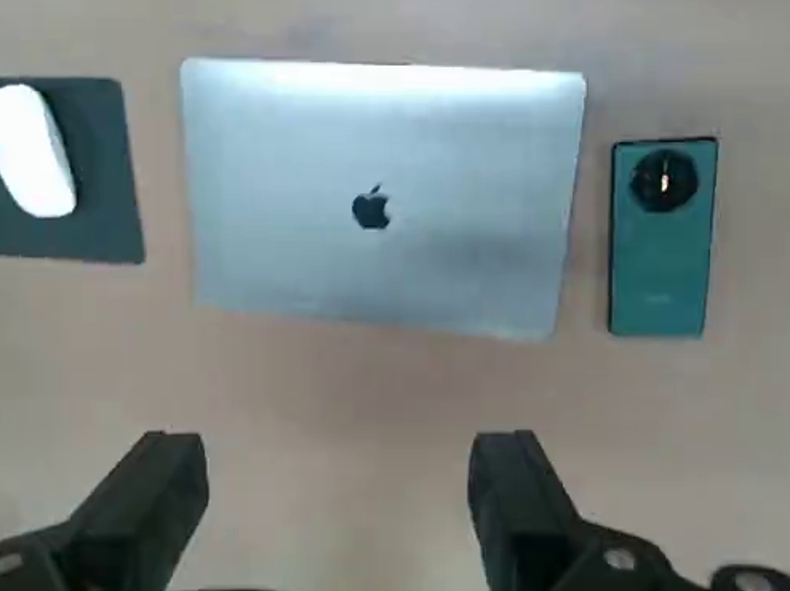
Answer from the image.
How broad is the model phone near (661, 238) in mm?
Answer: 73 millimeters
How much distance separates the camera from the laptop near (378, 195) in mm?
Answer: Close to 489 millimeters.
Camera distance of the mouse near (31, 149) in mm?
Answer: Roughly 511 millimeters from the viewpoint.
Tell me the distance from the viewpoint to the model phone near (661, 238). Answer in mm.
Answer: Its depth is about 461 millimeters.
